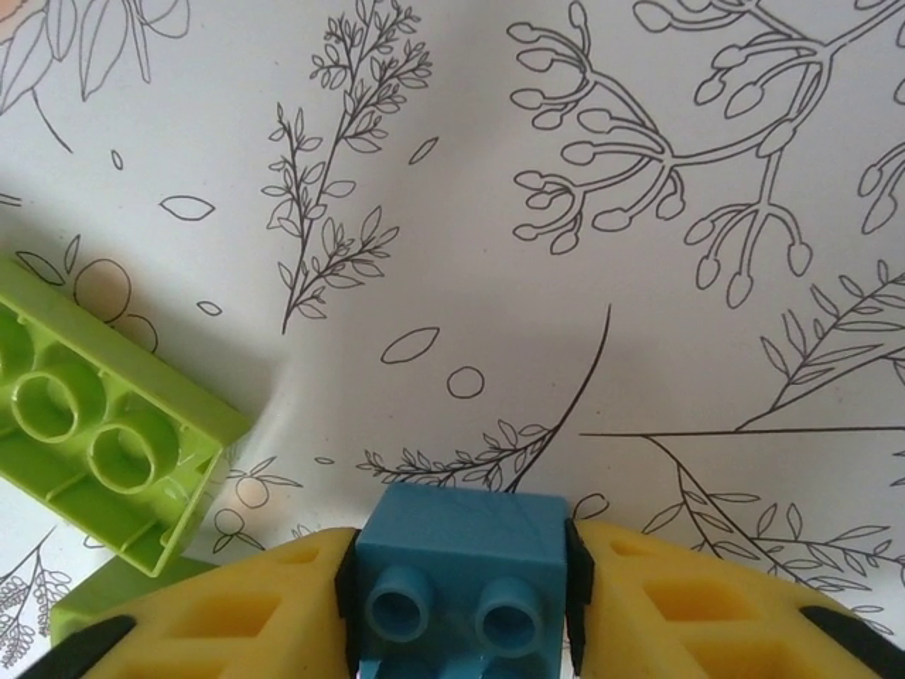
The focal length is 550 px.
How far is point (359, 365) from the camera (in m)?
0.096
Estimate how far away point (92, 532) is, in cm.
9.6
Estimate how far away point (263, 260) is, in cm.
9.4
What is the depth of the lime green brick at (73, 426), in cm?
9.9
